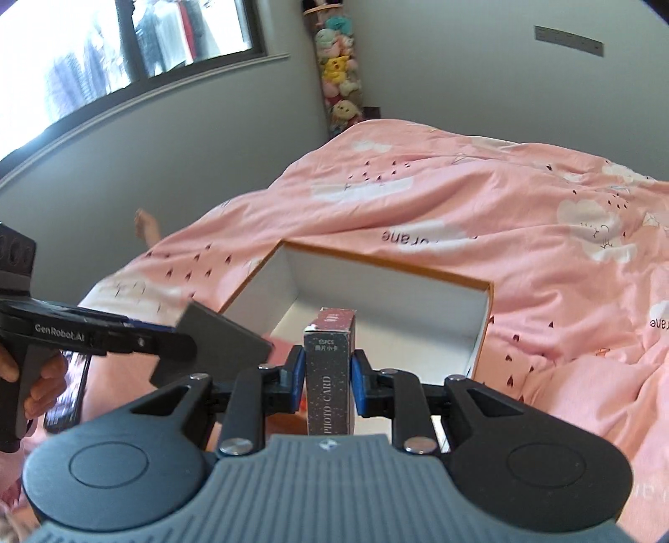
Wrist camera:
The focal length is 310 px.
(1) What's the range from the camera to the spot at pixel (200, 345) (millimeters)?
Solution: 203 millimeters
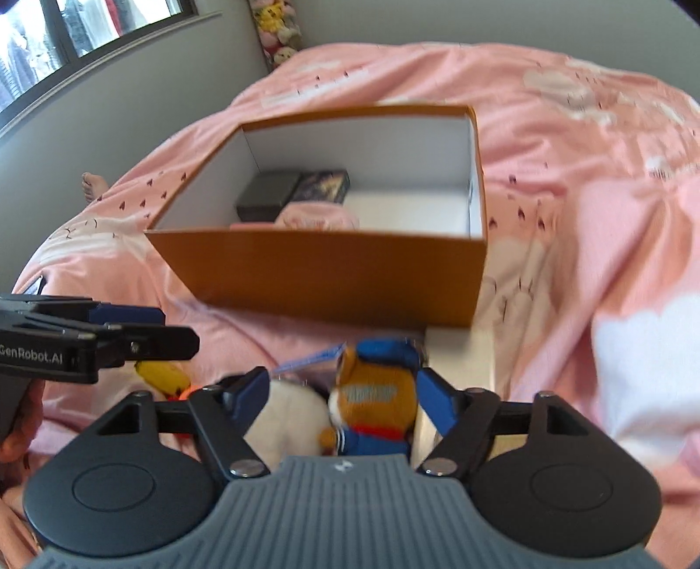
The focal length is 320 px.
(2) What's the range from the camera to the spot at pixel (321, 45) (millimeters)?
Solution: 1707 millimeters
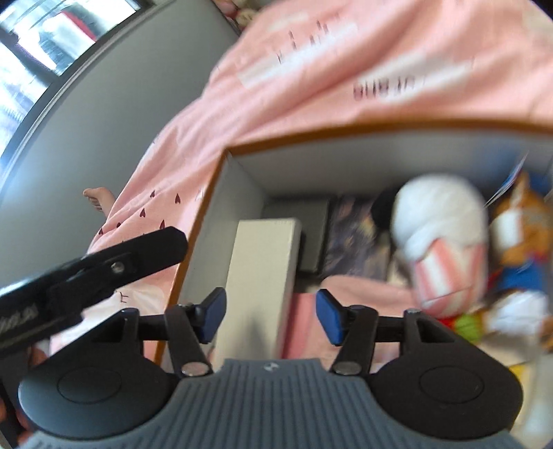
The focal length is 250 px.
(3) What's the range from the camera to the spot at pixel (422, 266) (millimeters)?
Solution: 151 millimeters
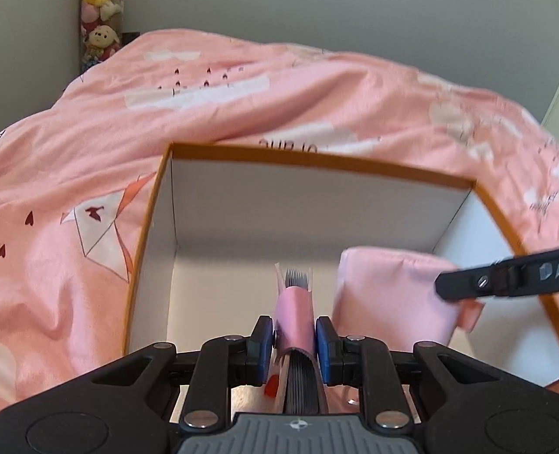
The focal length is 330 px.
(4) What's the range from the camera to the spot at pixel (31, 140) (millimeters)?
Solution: 319 millimeters
